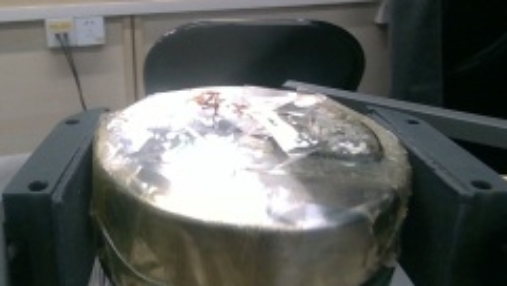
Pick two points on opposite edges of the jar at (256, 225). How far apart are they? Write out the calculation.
True span ≈ 4.9 cm
Opposite edges: (95, 225), (398, 225)
Span in pixels = 398 − 95 = 303 px
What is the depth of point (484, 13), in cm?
134.8
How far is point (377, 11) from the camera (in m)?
1.68
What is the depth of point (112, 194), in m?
0.07
